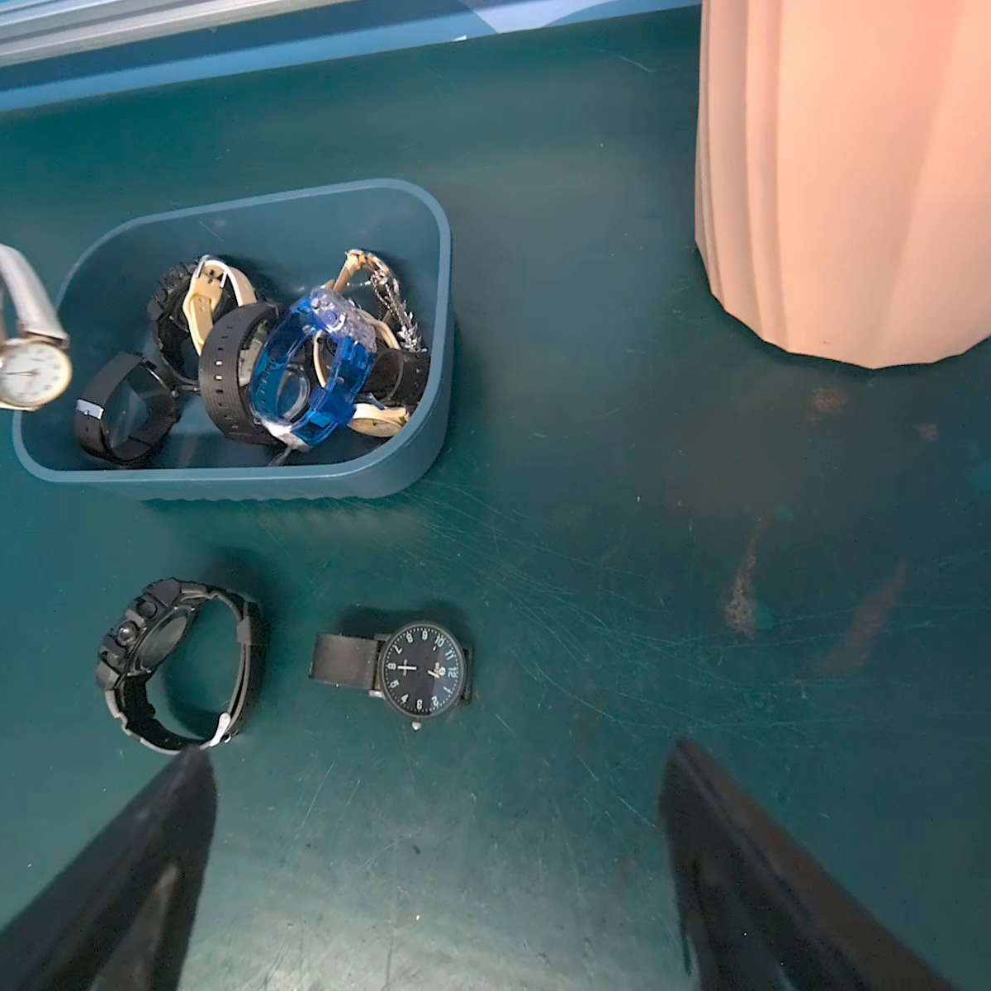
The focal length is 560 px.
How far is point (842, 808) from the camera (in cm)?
21.4
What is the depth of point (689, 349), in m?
0.299
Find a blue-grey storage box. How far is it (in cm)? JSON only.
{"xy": [283, 235], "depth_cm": 33.5}
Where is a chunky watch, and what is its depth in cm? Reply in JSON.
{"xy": [415, 666], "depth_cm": 25.5}
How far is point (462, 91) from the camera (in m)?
0.420
